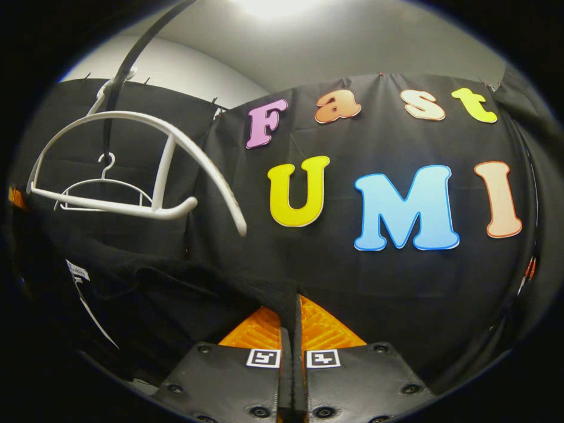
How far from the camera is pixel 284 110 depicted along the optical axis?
2.905 ft

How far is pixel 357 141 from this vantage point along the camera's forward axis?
2.115 ft

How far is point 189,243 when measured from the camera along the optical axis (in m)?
1.047

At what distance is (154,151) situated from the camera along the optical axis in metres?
0.909

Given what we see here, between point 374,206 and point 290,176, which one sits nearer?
point 374,206

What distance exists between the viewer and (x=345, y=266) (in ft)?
1.876

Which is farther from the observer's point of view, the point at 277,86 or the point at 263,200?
the point at 277,86

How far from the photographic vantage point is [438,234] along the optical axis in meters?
0.417

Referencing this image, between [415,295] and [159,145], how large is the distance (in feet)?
4.796

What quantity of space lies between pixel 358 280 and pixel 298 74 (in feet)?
8.615

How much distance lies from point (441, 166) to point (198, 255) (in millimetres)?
1216

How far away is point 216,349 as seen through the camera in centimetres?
6.1

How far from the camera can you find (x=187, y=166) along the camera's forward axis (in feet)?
3.603

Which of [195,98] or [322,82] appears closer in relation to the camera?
[322,82]

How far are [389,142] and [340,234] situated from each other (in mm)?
420

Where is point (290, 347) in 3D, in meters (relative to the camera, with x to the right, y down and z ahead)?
(0.003, 0.076, 0.072)

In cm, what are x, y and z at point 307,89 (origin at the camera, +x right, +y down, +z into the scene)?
(12.8, -76.1, 84.3)
